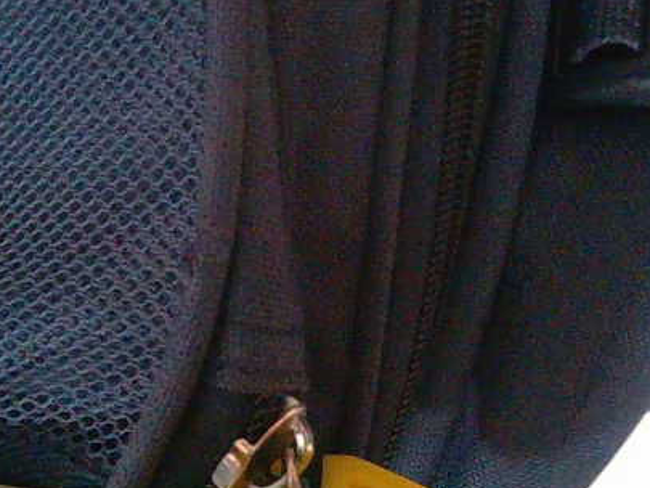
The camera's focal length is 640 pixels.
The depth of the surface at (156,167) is 7.3 centimeters.
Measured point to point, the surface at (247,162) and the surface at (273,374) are 2.5 centimeters apart.
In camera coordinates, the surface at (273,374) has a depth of 7.3 centimeters.
